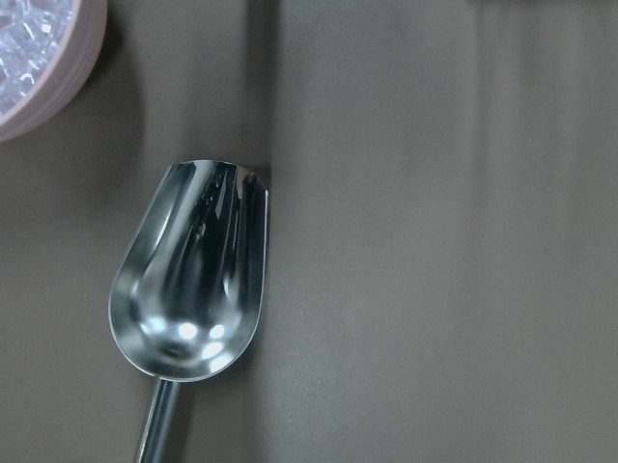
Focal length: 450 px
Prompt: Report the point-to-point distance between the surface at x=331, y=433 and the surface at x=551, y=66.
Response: 311 mm

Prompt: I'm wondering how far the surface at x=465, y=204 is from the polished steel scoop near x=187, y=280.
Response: 203 mm

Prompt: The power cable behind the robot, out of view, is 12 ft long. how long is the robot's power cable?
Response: 12 ft

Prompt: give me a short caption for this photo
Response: Metal scoop on a grey surface

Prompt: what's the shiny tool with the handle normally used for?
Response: Scooping up loose items like ice

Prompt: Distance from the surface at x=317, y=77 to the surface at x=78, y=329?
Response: 254 mm

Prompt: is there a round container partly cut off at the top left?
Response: Yes

